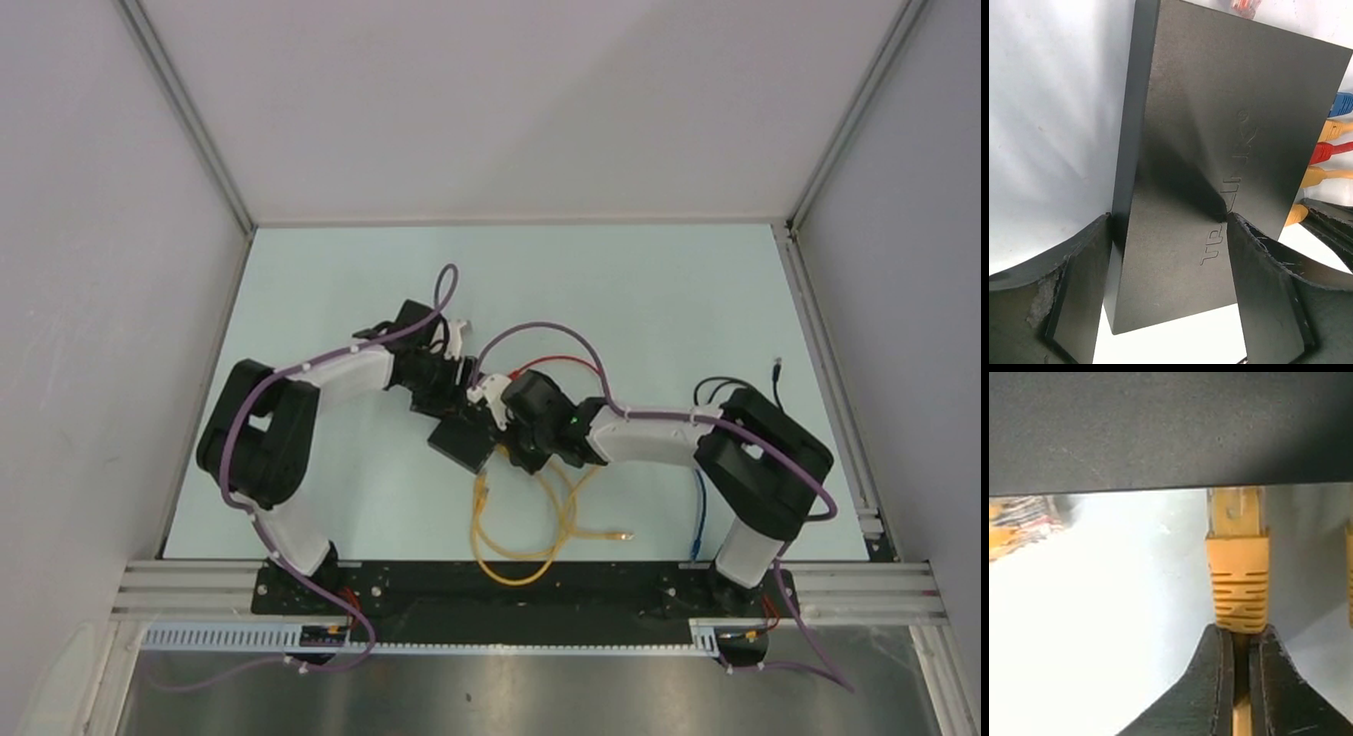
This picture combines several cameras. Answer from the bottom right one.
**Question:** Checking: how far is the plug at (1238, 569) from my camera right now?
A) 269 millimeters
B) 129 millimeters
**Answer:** B)

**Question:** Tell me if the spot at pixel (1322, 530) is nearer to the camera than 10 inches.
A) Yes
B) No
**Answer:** A)

